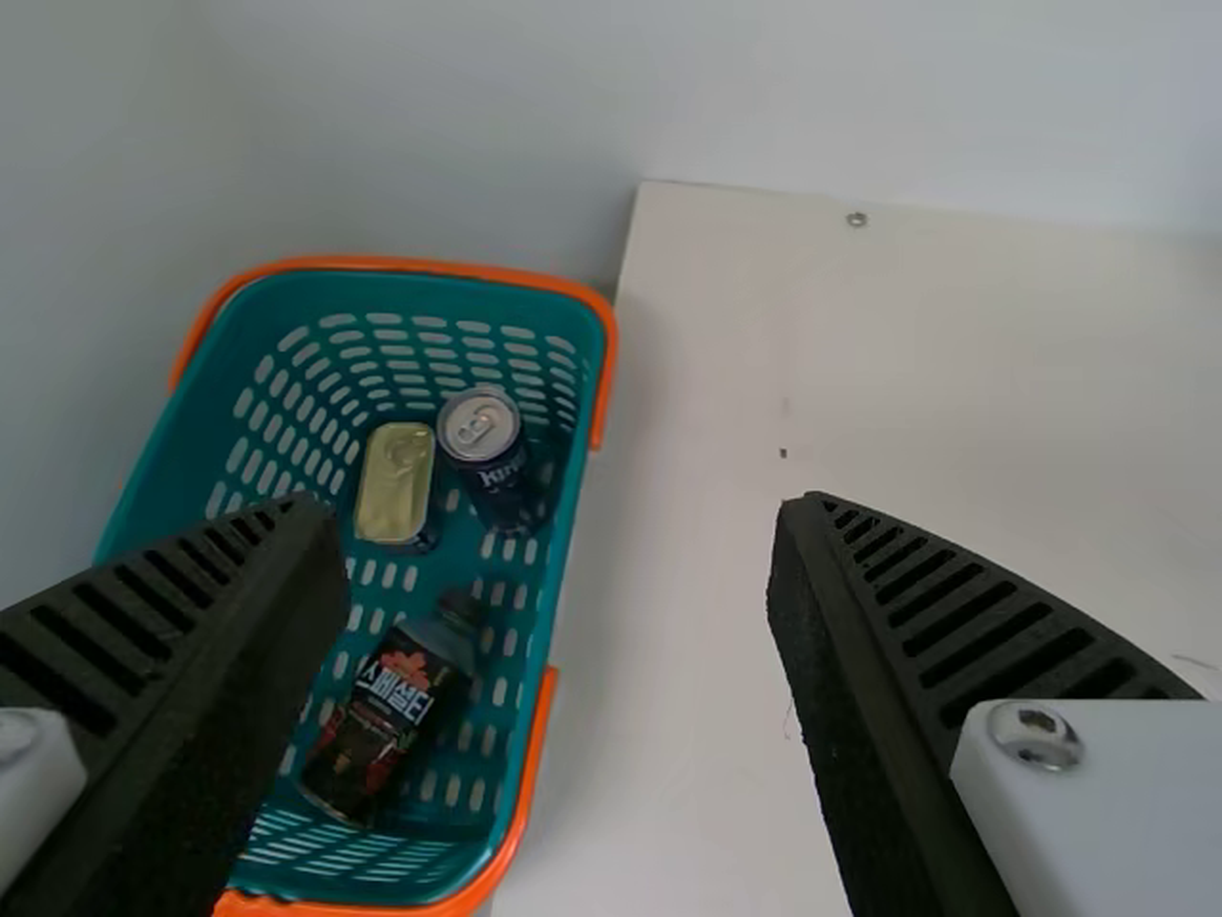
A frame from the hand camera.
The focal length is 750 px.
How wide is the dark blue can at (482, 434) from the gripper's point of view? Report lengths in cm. 4.9
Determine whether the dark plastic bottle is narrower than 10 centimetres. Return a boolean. True
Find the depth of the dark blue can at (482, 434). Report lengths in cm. 48.5
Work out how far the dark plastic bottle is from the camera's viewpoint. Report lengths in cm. 50.1
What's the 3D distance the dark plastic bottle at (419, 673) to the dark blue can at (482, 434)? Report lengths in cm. 16.8
